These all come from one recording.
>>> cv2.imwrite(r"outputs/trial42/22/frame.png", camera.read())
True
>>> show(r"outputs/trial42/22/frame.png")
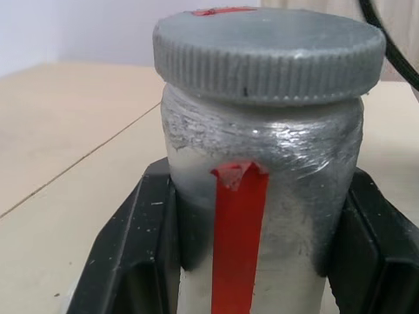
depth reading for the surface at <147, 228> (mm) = 64
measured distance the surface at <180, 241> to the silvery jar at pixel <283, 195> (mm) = 30
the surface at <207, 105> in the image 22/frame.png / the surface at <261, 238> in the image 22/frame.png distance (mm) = 28
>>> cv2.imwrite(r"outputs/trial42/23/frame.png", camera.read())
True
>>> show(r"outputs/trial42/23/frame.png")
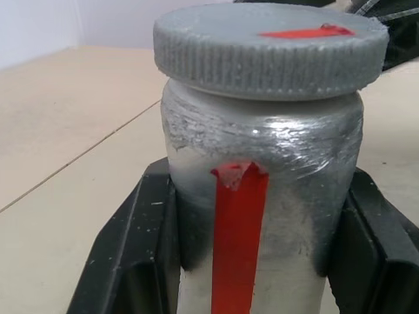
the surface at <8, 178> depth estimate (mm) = 298
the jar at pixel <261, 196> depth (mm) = 62
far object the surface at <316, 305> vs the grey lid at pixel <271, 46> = surface at <316, 305>
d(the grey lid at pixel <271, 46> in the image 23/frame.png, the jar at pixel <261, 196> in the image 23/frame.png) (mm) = 26
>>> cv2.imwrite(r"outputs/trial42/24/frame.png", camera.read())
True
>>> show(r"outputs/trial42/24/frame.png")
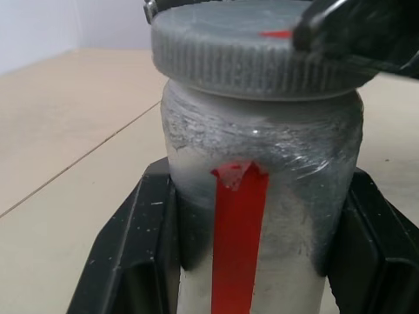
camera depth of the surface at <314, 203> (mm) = 63
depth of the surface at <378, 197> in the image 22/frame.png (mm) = 71
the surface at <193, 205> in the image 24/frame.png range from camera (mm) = 70
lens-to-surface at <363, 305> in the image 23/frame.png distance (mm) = 65
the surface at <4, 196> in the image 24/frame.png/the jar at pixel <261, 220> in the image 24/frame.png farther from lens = surface at <4, 196> in the image 24/frame.png
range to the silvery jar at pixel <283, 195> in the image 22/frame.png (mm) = 62
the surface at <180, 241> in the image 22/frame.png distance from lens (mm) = 80
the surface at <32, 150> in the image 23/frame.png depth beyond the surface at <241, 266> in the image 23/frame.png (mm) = 272
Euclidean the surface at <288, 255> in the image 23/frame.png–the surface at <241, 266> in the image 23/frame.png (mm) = 10
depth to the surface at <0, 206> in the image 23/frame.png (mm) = 264
